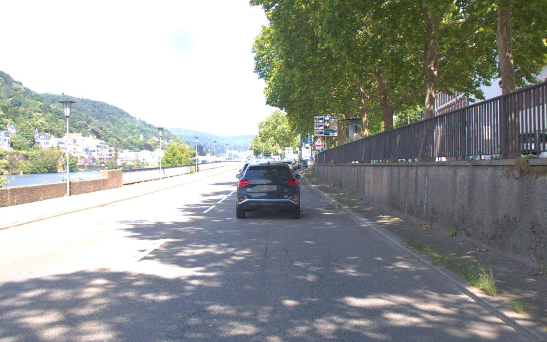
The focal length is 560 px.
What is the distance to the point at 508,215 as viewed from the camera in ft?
27.9

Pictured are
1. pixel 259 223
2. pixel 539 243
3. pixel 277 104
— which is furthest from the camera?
pixel 277 104

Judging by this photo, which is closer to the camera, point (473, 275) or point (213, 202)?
point (473, 275)

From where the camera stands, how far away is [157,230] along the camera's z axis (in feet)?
42.0

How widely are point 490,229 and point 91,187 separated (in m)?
24.1

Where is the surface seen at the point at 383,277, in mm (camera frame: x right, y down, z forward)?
(1507, 1383, 7596)

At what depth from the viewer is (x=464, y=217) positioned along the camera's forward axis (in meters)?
10.5

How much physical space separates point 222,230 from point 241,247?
2554 millimetres

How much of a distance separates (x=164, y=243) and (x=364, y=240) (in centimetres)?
391

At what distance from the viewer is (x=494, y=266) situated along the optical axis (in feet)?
25.3

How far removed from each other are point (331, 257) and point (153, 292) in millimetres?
3440

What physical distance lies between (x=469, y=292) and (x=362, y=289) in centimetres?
125

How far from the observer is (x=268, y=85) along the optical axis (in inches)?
1823

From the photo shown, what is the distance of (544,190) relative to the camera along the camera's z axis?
735 cm

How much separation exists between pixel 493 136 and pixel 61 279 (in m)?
7.13

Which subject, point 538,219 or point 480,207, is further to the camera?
point 480,207

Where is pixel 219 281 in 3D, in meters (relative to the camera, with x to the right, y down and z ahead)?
(-0.70, 1.36, 7.24)

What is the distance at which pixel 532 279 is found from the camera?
6865mm

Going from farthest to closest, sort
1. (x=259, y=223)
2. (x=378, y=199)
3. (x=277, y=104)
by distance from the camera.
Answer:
(x=277, y=104)
(x=378, y=199)
(x=259, y=223)

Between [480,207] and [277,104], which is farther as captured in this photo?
[277,104]

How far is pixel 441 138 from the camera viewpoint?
12445 millimetres

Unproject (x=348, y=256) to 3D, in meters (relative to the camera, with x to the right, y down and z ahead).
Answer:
(1.23, 1.35, 9.16)

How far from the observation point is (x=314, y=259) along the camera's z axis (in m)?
9.04
